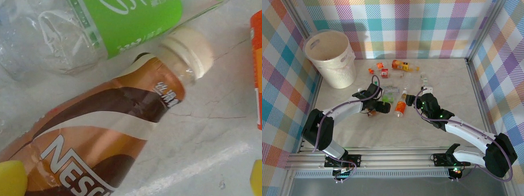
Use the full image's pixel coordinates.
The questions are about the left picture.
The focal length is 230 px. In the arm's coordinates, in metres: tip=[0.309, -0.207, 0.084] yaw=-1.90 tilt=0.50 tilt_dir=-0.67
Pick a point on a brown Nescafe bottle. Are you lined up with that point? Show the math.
Brown Nescafe bottle: at (100, 138)
Spot straight below the gripper: (130, 158)
Gap right in the picture ≈ -0.015 m
Gap up in the picture ≈ 0.013 m
Picture right, in the arm's axes = (cos(yaw), sin(yaw)) = (cos(-1.90), sin(-1.90)) = (-0.323, -0.946)
Picture up, in the arm's axes = (-sin(yaw), cos(yaw)) = (0.946, -0.323)
Move = gap right * picture right + gap up * picture up = -0.015 * (-0.323, -0.946) + 0.013 * (0.946, -0.323) = (0.017, 0.010) m
New position = tip + move = (0.309, -0.207) + (0.017, 0.010) = (0.326, -0.197) m
Distance to move = sqrt(0.017^2 + 0.010^2) = 0.01972 m
Lined up (within 0.02 m)? 0.01972 < 0.02, so yes
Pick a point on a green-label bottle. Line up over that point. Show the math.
Green-label bottle: at (117, 1)
Spot straight below the gripper: (130, 158)
Gap right in the picture ≈ -0.008 m
Gap up in the picture ≈ 0.072 m
Picture right, in the arm's axes = (cos(yaw), sin(yaw)) = (cos(-1.90), sin(-1.90)) = (-0.323, -0.946)
Picture up, in the arm's axes = (-sin(yaw), cos(yaw)) = (0.946, -0.323)
Move = gap right * picture right + gap up * picture up = -0.008 * (-0.323, -0.946) + 0.072 * (0.946, -0.323) = (0.071, -0.016) m
New position = tip + move = (0.309, -0.207) + (0.071, -0.016) = (0.380, -0.223) m
Distance to move = sqrt(0.071^2 + (-0.016)^2) = 0.073 m
Lined up already (within 0.02 m)? 0.073 >= 0.02, so no
